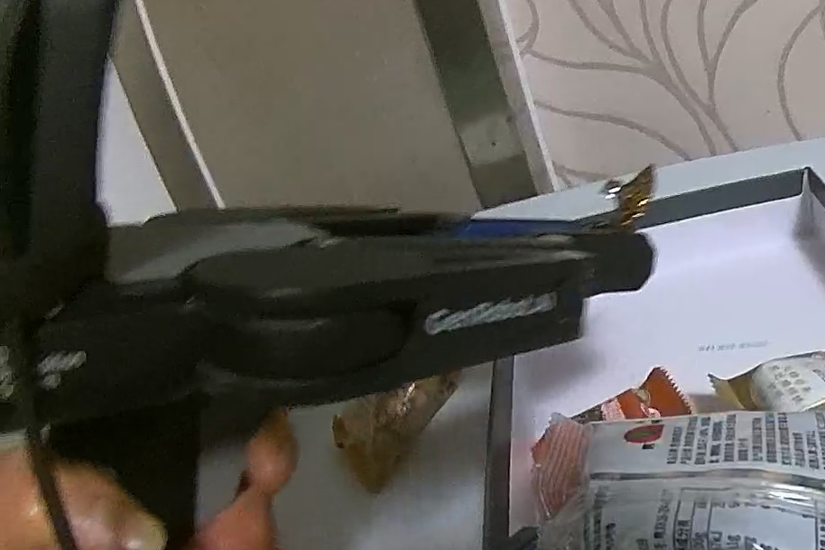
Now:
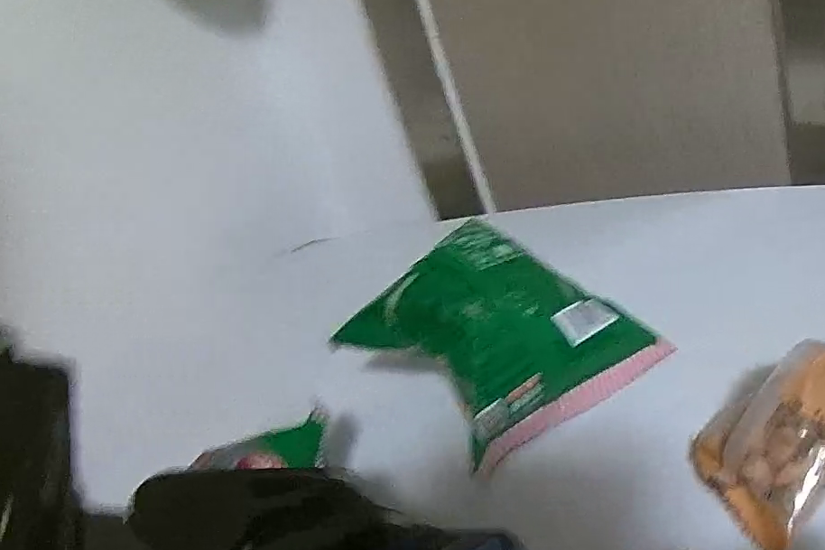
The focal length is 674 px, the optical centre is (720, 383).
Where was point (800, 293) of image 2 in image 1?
hidden
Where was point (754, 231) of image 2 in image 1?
hidden
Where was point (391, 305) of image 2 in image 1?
hidden
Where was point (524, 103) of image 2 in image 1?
[268, 191]
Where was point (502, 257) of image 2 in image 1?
hidden
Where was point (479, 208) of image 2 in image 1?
hidden
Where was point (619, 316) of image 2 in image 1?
hidden
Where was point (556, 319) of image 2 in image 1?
hidden
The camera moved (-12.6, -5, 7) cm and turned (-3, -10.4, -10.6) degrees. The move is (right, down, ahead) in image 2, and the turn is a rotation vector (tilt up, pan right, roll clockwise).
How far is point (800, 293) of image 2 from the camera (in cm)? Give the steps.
Match in image 1: hidden, so can't triangulate
Estimated depth ≈ 33.4 cm
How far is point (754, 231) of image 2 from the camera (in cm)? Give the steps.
Match in image 1: hidden, so can't triangulate
Estimated depth ≈ 38.5 cm
